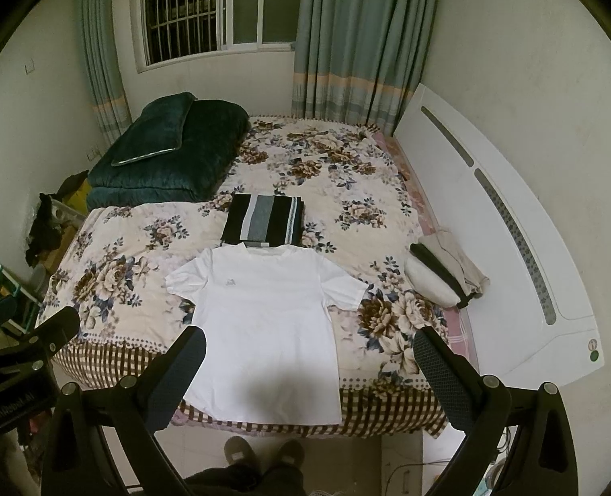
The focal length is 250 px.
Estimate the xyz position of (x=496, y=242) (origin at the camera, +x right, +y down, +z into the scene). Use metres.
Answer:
(0.695, -0.027, 0.708)

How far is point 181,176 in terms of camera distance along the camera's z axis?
0.945m

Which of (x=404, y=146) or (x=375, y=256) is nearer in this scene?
(x=375, y=256)

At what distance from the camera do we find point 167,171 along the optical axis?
37.35 inches

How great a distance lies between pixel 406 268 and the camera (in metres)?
0.843

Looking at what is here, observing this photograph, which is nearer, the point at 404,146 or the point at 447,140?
the point at 447,140

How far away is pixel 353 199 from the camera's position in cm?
107.4

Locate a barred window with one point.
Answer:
(183, 19)

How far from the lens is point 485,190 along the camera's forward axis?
78.4 centimetres

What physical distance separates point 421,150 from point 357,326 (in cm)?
111.7

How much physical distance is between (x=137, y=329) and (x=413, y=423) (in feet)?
2.995

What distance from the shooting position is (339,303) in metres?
0.778

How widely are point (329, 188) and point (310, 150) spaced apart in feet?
1.071

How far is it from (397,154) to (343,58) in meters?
0.764

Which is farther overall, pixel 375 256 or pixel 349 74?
pixel 349 74

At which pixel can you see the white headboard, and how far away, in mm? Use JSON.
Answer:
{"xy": [504, 241], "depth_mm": 667}

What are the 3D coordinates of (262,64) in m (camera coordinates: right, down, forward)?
(-0.319, -1.349, 1.429)

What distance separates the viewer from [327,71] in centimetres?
139.5

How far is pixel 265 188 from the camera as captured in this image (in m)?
1.077
